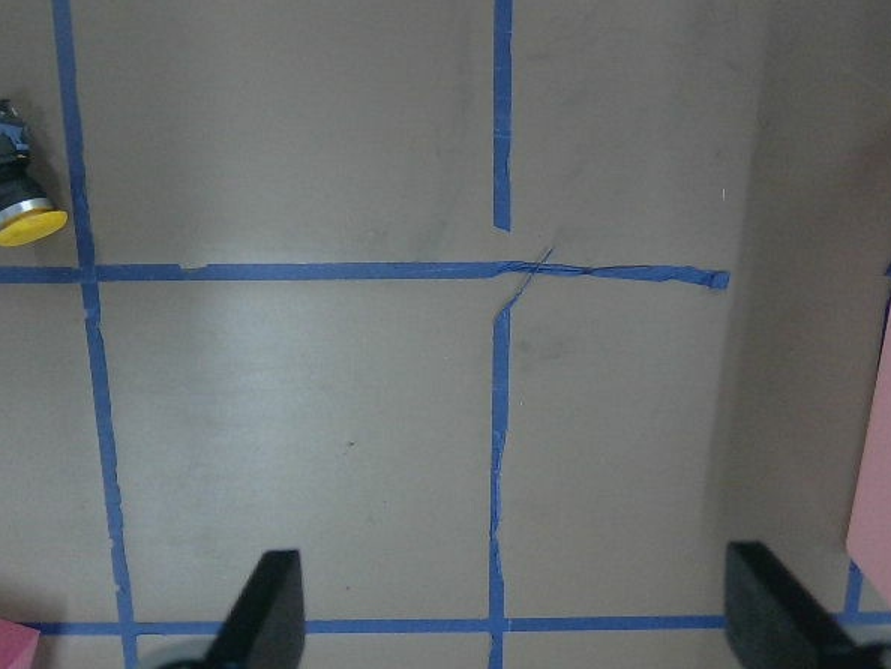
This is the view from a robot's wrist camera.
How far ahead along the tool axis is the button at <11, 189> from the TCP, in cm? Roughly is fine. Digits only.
22

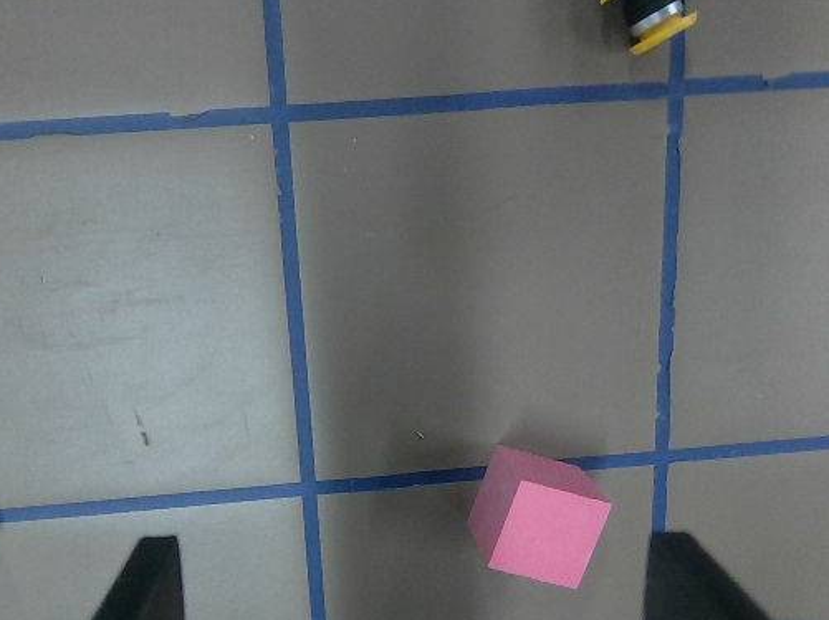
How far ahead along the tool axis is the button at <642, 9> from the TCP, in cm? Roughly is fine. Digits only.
31

